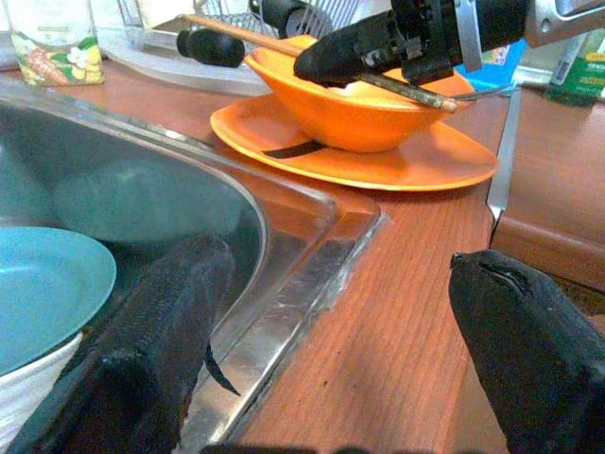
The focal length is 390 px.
[INFO] extra depth of the surface at (x=341, y=191) over the surface at (x=402, y=259): 4.3 centimeters.
[INFO] the surface at (x=473, y=148) compared to the surface at (x=429, y=45), nearer: The surface at (x=429, y=45).
[INFO] the surface at (x=402, y=259) → the surface at (x=473, y=148) length: 17.5 centimeters.
[INFO] sensor-to-surface at (x=21, y=354) distance: 27.5 centimeters.
[INFO] camera depth of the surface at (x=371, y=305): 18.8 centimeters.
[INFO] the surface at (x=390, y=345) depth (from camera): 17.0 centimeters.
